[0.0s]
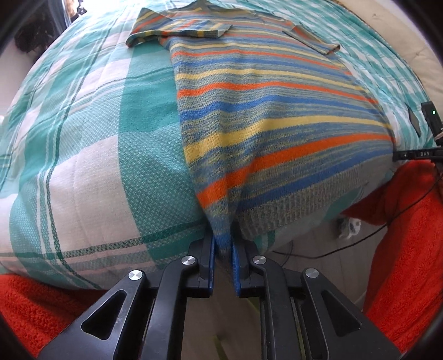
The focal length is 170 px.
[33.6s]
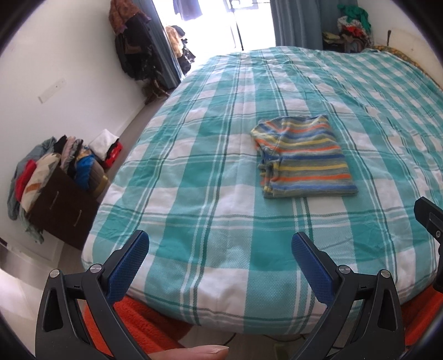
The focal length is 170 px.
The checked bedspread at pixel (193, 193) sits 36.0 cm from the camera.
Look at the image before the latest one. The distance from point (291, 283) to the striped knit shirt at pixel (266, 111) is 11.9 cm.
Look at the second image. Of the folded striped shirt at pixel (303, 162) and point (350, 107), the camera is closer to the folded striped shirt at pixel (303, 162).
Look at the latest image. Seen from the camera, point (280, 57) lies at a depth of 86.5 cm.
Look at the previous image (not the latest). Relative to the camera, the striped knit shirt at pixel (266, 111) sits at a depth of 12.4 cm.
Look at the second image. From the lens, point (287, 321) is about 16.8 cm away.
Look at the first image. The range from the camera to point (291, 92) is 14.5 cm.
